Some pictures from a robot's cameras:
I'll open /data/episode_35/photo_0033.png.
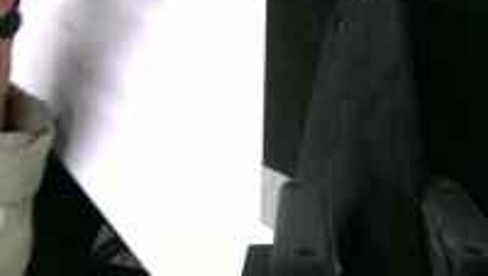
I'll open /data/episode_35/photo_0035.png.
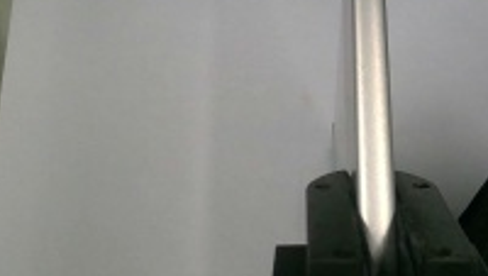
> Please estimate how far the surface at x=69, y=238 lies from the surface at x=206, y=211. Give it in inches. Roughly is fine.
3
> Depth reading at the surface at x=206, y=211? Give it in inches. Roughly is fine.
10
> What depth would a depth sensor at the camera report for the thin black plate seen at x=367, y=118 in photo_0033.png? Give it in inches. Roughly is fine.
5
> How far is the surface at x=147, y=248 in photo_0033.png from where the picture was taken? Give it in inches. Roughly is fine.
13
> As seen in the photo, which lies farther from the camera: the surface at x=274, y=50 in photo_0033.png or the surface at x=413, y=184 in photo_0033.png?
surface at x=274, y=50 in photo_0033.png
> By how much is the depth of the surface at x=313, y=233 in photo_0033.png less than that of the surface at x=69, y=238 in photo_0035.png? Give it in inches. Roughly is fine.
8
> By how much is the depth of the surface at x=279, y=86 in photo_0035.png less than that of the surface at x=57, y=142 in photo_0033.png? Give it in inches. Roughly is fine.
7
